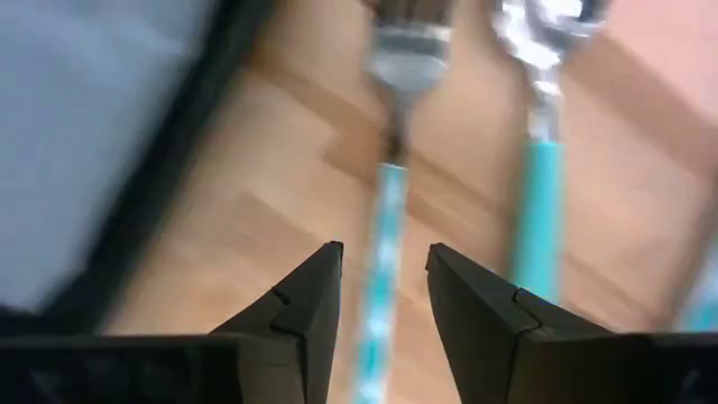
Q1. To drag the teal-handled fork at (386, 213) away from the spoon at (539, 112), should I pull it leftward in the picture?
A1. yes

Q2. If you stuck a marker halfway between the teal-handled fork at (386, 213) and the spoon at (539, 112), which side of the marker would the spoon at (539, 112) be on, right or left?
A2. right

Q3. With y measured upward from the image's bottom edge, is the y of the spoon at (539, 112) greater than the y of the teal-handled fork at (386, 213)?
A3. yes

